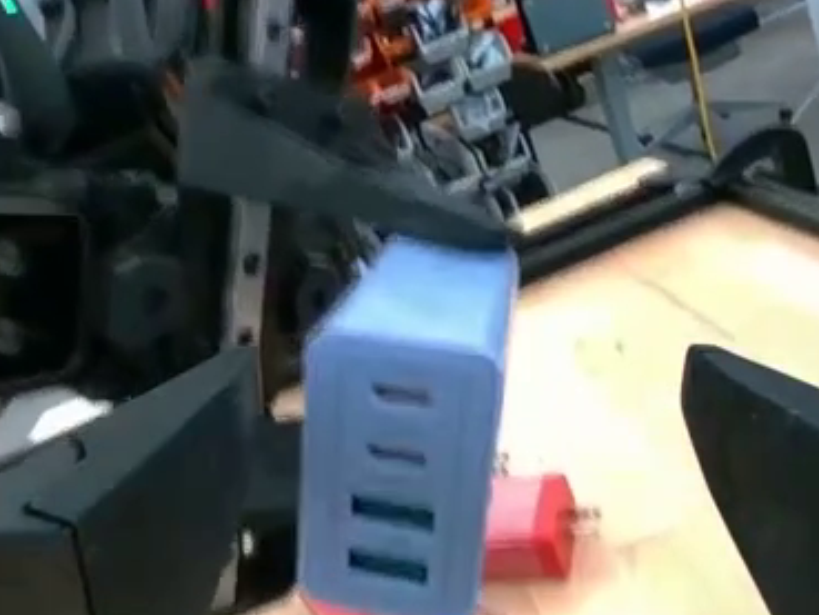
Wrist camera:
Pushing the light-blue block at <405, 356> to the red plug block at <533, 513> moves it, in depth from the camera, farther
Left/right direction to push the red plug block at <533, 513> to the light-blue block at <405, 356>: left.
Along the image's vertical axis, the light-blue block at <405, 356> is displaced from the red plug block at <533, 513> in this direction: up.
